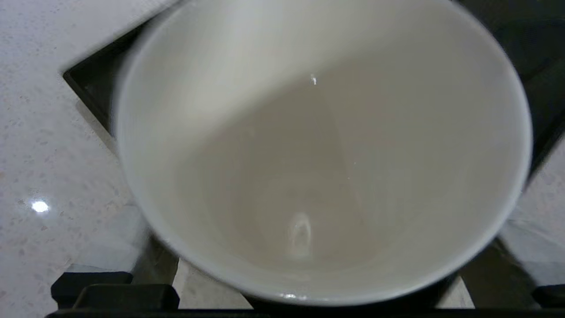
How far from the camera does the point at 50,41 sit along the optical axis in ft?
0.73

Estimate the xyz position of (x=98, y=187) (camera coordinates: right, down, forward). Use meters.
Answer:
(-0.110, 0.015, 0.171)

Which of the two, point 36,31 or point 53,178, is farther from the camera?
point 36,31

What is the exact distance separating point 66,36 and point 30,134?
90mm

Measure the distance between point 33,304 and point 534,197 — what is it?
0.889 feet

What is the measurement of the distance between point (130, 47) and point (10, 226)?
0.439 feet

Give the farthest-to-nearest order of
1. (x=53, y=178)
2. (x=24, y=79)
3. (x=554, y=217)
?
(x=24, y=79)
(x=53, y=178)
(x=554, y=217)

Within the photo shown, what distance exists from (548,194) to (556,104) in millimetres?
56

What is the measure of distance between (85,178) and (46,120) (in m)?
0.06

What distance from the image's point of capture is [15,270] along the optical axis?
6.02 inches

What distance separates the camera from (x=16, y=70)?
8.39 inches

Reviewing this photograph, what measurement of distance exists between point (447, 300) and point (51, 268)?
0.672 ft

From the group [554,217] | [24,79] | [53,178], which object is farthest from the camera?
[24,79]

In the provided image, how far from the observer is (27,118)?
19.4 cm

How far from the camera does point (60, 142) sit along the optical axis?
7.28 inches

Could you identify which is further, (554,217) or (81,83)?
(81,83)

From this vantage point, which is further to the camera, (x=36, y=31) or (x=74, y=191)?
(x=36, y=31)

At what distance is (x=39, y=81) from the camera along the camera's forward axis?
207mm

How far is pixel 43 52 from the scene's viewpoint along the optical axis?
22.0 centimetres

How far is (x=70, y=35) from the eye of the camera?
0.740ft

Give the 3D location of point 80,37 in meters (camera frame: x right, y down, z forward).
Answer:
(-0.160, -0.100, 0.224)

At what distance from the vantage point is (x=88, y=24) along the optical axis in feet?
0.75

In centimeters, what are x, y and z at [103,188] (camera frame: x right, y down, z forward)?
(-10.7, 1.5, 17.0)
